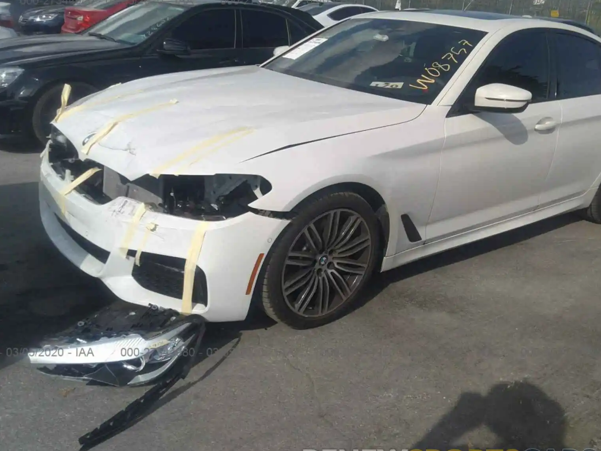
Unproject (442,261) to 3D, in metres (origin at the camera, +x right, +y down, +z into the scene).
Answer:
(1.04, 0.26, 4.45)

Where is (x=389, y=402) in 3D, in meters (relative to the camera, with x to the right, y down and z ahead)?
(0.42, 0.84, 2.92)

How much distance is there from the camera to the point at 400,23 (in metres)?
4.38

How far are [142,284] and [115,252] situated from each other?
20cm

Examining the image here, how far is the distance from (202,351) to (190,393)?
0.33 meters

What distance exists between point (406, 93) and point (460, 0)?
1077 inches

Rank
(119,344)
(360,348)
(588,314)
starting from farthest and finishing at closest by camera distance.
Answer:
(588,314)
(360,348)
(119,344)

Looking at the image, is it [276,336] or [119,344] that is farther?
[276,336]

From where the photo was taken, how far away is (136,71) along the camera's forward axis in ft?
21.3

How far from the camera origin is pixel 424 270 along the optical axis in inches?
169

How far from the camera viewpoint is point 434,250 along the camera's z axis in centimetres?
387

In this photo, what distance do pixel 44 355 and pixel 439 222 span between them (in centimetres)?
233

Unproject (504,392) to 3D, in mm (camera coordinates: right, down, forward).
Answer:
(1019, 831, 3056)

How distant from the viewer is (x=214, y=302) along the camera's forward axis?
2.94m

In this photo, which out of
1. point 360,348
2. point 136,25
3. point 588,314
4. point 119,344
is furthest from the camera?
point 136,25

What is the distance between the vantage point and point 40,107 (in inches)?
239

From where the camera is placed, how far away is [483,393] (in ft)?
9.96

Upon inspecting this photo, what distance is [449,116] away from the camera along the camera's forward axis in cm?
363

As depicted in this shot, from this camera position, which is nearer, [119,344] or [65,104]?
[119,344]

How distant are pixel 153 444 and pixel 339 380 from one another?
0.94 meters

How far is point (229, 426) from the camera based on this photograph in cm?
268

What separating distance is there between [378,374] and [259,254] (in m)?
0.87

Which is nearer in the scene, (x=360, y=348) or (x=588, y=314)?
(x=360, y=348)
